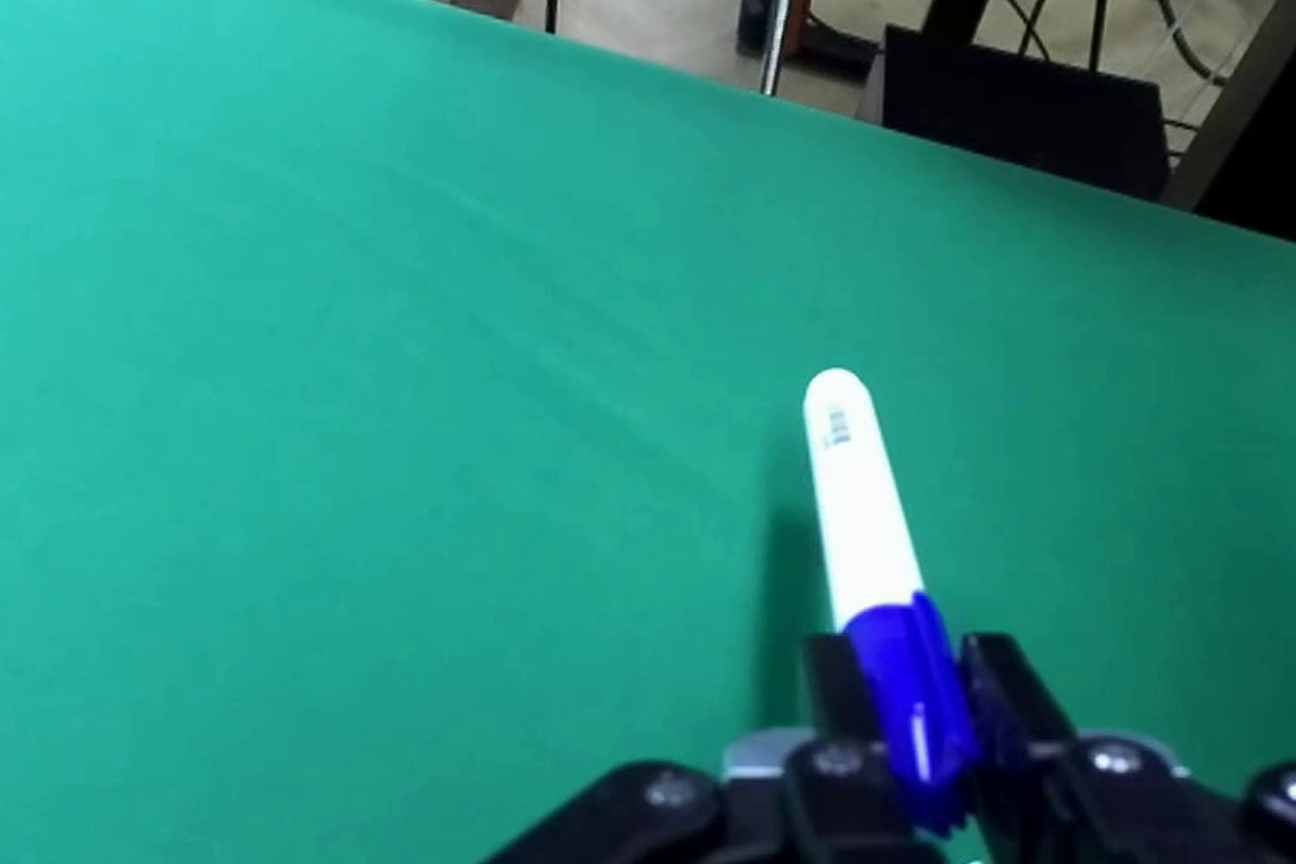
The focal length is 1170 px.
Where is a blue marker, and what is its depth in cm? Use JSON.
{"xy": [885, 616], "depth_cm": 17.5}
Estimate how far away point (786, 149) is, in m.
0.361
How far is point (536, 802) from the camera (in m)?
0.223
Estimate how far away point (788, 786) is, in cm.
12.4
